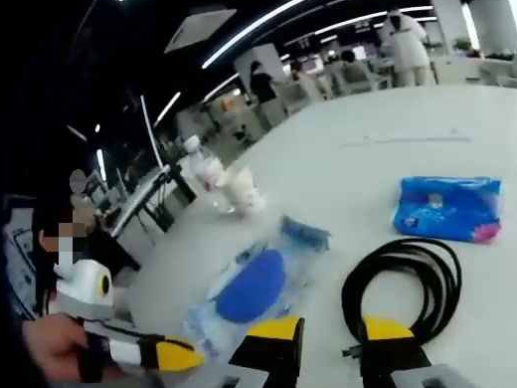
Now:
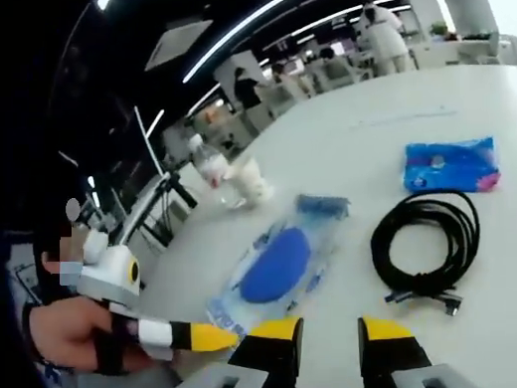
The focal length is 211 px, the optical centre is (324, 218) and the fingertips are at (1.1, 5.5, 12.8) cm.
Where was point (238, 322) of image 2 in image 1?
[209, 337]
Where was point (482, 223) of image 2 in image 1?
[467, 280]
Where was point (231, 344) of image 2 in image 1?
[199, 363]
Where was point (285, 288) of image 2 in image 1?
[257, 311]
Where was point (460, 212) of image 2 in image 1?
[445, 265]
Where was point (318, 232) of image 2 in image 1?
[297, 260]
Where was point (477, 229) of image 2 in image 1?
[459, 287]
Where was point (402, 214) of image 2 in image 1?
[380, 260]
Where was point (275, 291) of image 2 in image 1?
[247, 313]
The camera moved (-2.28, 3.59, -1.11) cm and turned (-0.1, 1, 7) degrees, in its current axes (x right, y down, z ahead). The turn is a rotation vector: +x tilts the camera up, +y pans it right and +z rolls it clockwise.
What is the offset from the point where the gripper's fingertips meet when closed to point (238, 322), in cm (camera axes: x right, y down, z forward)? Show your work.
Same point in image 1: (209, 337)
Lens distortion: too large to triangulate
Depth by eye ≈ 19.7 cm
Right of the camera ≈ -9.5 cm
Down from the camera ≈ 11.5 cm
From the fingertips = (right, down, depth) - fingertips = (-9.5, 11.5, 19.7) - (1.1, 5.5, 12.8) = (-10.6, 6.0, 6.9) cm
Would the fingertips close on that exact spot? no
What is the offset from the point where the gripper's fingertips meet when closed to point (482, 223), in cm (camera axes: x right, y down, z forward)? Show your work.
Same point in image 1: (467, 280)
Lens distortion: too large to triangulate
Depth by eye ≈ 16.8 cm
Right of the camera ≈ 15.8 cm
Down from the camera ≈ 0.5 cm
From the fingertips = (right, down, depth) - fingertips = (15.8, 0.5, 16.8) - (1.1, 5.5, 12.8) = (14.7, -5.0, 4.0) cm
Would the fingertips close on that exact spot? no
